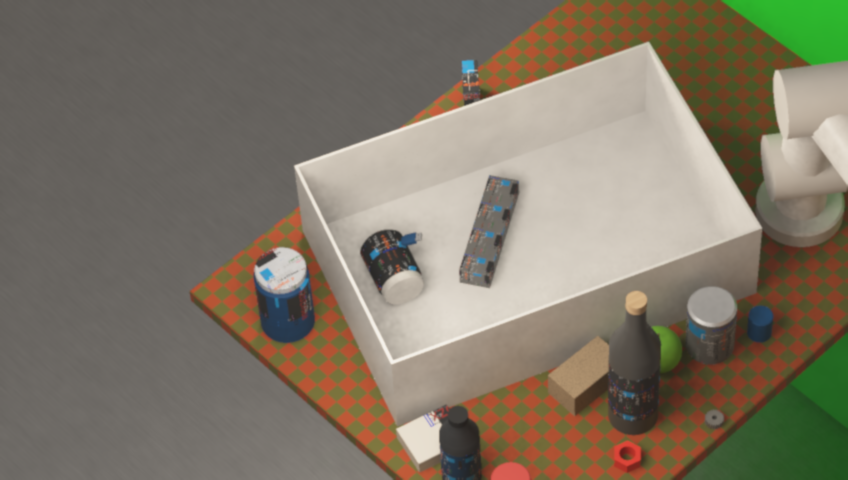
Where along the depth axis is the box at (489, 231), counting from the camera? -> The depth is 4.40 m.
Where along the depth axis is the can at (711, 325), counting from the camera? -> The depth is 4.19 m.
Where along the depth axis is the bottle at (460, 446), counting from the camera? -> The depth is 4.07 m.
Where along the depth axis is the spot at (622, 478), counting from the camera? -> The depth is 4.17 m.
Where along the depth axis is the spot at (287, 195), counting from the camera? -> The depth is 5.67 m.
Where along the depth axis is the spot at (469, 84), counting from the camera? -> The depth is 4.53 m.
